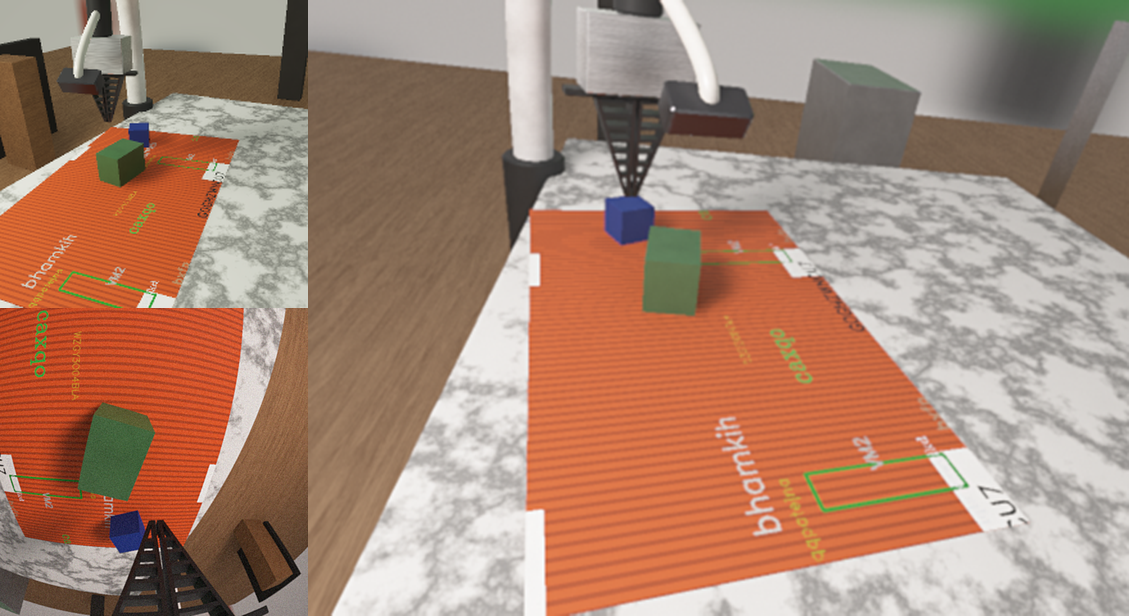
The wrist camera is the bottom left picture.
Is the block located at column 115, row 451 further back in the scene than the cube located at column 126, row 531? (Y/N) N.
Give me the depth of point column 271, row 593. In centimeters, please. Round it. In this image, the depth of point column 271, row 593 is roughly 109cm.
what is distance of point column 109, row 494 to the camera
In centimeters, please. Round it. Point column 109, row 494 is at a depth of 17cm.
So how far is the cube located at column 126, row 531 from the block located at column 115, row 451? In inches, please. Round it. Between the cube located at column 126, row 531 and the block located at column 115, row 451, the distance is 5in.
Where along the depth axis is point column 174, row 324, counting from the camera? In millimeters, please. The distance from the camera to point column 174, row 324 is 147mm.
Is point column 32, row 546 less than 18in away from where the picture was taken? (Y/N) Y.
